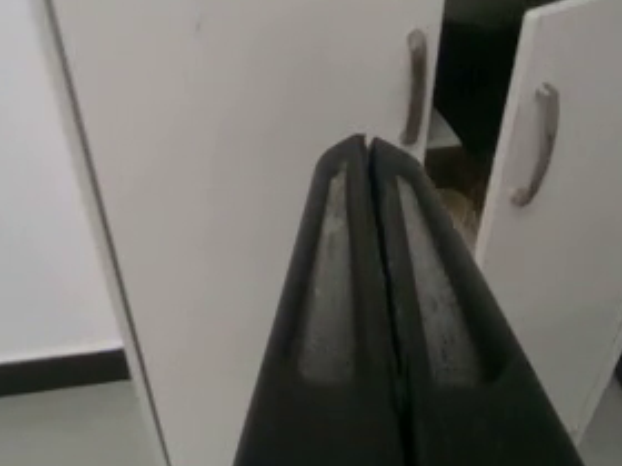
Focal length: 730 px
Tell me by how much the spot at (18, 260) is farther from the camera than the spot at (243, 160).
35.1 cm behind.

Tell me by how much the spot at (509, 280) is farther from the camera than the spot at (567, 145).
7.3 cm behind.

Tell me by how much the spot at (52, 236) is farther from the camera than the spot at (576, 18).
39.0 cm behind.

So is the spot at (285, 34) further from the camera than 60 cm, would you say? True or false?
False.

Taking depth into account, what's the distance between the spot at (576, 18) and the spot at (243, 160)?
The distance is about 19.7 cm.

